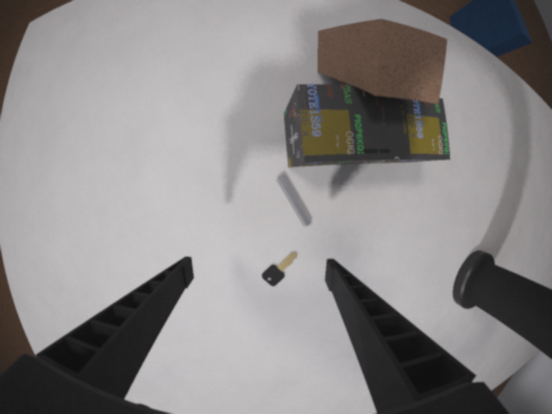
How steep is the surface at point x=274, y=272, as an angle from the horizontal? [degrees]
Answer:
Around 1°
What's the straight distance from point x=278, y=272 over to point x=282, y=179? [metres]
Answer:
Around 0.090 m
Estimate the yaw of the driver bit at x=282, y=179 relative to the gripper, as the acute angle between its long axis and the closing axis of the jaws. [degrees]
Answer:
Around 59°
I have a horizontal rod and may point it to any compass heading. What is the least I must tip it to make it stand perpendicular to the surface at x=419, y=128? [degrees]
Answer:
Around 90°
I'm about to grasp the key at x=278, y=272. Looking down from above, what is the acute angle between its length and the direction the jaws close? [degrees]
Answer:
Around 45°
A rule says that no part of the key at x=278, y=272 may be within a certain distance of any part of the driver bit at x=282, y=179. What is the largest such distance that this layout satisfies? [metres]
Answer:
Around 0.027 m
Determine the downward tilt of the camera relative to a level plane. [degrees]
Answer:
Around 81°
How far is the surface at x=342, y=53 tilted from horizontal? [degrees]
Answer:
Around 90°
